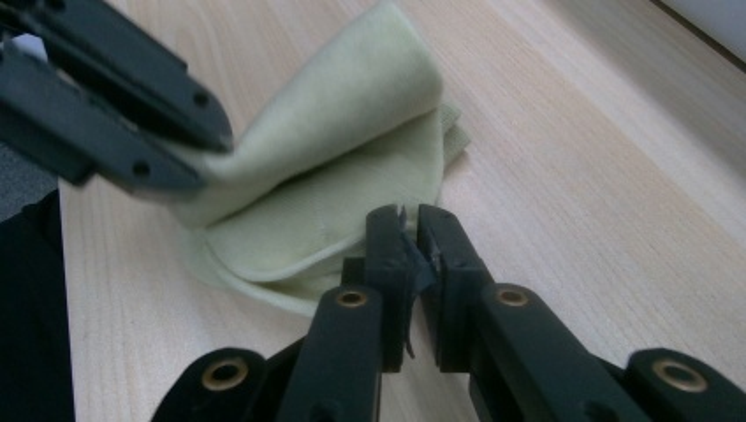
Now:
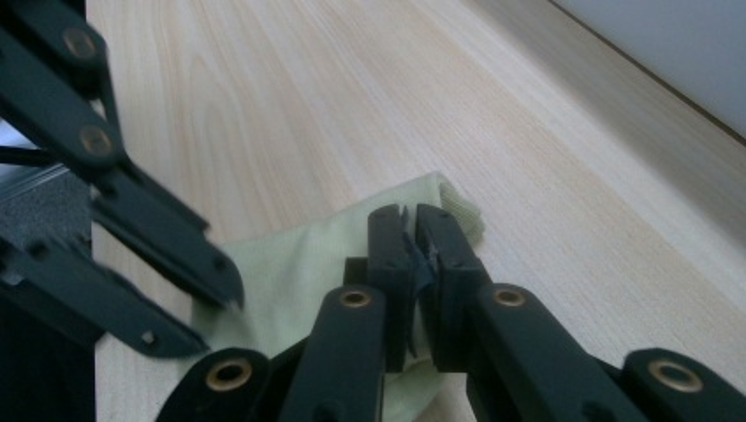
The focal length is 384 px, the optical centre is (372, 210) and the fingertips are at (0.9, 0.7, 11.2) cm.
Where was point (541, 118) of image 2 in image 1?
[528, 39]
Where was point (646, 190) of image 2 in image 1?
[632, 110]
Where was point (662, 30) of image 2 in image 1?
out of view
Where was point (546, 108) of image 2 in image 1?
[534, 29]
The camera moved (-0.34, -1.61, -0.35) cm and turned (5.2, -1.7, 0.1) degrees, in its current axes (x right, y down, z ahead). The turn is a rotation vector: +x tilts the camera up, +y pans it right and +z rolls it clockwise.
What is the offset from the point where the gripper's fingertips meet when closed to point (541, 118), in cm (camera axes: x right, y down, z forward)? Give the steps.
Same point in image 1: (528, 39)
Lens distortion: small
Corrected for the turn = (528, 39) rotated by (-5.2, 1.7, -0.1) degrees = (535, 77)
Parallax in y = 77 - 118 = -41 px
Pixels from centre = 77 - 210 = -133 px
Depth = (focal length * move down - pixels from centre * move ahead) / parallax = (384 * (-1.61) - (-133) * (-0.35)) / (-41) = (-618.24 - 46.55) / (-41) = -664.79 / (-41) = 16.2 cm
Right of the camera = (x - centre x) * depth / focal length = (541 - 372) * 16.2 / 384 = 7.1 cm
Down from the camera = (y - centre y) * depth / focal length = (118 - 210) * 16.2 / 384 = -3.9 cm
From the fingertips = (right, down, depth) - fingertips = (7.1, -3.9, 16.2) - (0.9, 0.7, 11.2) = (6.2, -4.6, 5.0) cm
Would the fingertips close on that exact spot? no
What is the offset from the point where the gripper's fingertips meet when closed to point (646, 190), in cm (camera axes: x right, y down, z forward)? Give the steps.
Same point in image 1: (632, 110)
Lens distortion: small
Corrected for the turn = (632, 110) rotated by (-5.2, 1.7, -0.1) degrees = (644, 144)
Parallax in y = 144 - 190 = -46 px
Pixels from centre = 144 - 210 = -66 px
Depth = (focal length * move down - pixels from centre * move ahead) / parallax = (384 * (-1.61) - (-66) * (-0.35)) / (-46) = (-618.24 - 23.1) / (-46) = -641.34 / (-46) = 13.9 cm
Right of the camera = (x - centre x) * depth / focal length = (646 - 372) * 13.9 / 384 = 9.9 cm
Down from the camera = (y - centre y) * depth / focal length = (190 - 210) * 13.9 / 384 = -0.7 cm
From the fingertips = (right, down, depth) - fingertips = (9.9, -0.7, 13.9) - (0.9, 0.7, 11.2) = (9.0, -1.4, 2.7) cm
Would the fingertips close on that exact spot? no
